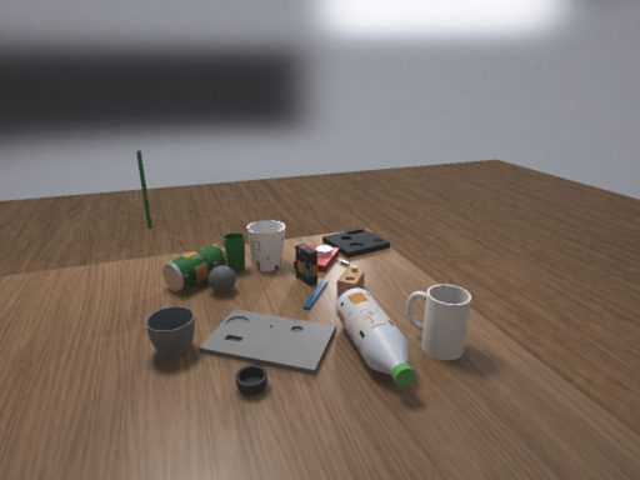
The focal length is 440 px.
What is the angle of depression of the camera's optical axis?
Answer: ~22°
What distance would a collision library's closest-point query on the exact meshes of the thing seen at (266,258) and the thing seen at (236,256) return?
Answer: ~0.9 cm
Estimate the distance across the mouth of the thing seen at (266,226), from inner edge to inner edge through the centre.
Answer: ~7.9 cm
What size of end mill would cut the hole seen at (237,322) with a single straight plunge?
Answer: ~4.1 cm
